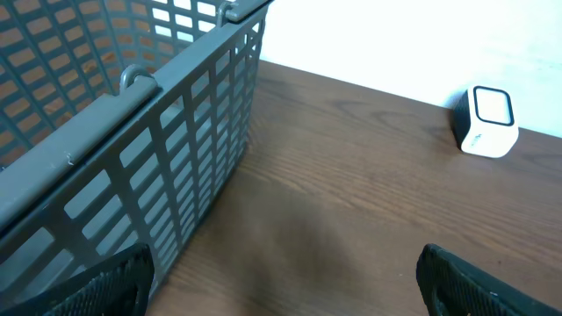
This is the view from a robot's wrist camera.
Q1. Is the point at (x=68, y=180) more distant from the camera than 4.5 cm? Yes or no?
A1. Yes.

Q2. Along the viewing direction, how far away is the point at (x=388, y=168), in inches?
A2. Its depth is about 19.4 in.

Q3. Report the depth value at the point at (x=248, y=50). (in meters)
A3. 0.279 m, roughly.

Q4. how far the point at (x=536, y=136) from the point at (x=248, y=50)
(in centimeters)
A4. My estimate is 65.6 cm.

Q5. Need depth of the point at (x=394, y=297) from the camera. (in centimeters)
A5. Approximately 35.0 cm.

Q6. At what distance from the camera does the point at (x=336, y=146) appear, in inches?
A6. Depth: 20.3 in.

